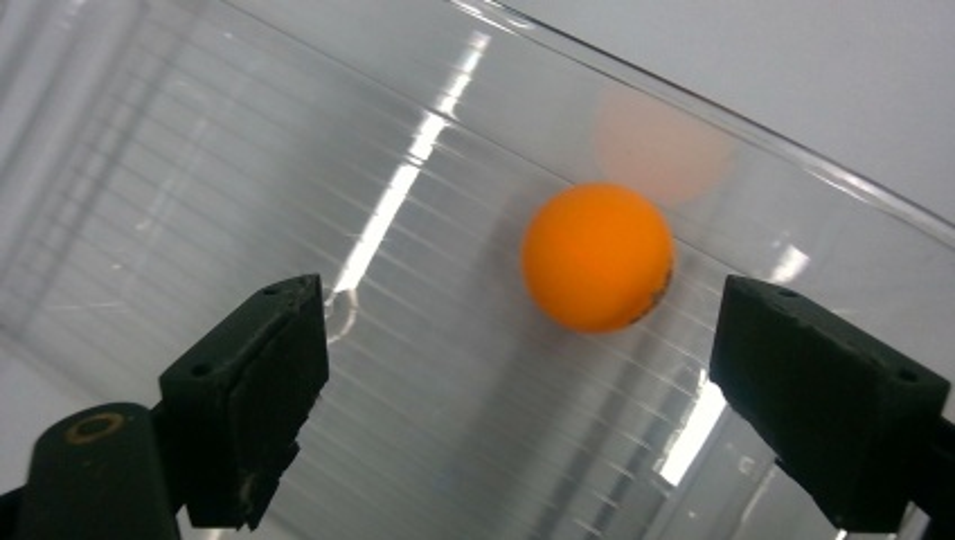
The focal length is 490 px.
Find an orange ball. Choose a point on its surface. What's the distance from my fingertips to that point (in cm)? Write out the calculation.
Where the fingertips would meet: at (519, 302), depth: about 11.4 cm
Orange ball: at (598, 257), depth: about 11.8 cm
Ahead = object depth - fingertip depth = 11.8 - 11.4 = 0.4 cm
Right of the fingertips: about 2.0 cm
Down from the fingertips: about -1.1 cm
Straight-line distance = sqrt(ahead^2 + right^2 + down^2) = sqrt(0.4^2 + 2.0^2 + (-1.1)^2) = 2.3 cm
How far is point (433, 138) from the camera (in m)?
0.171
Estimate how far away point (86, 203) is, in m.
0.189
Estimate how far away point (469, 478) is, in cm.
16.4
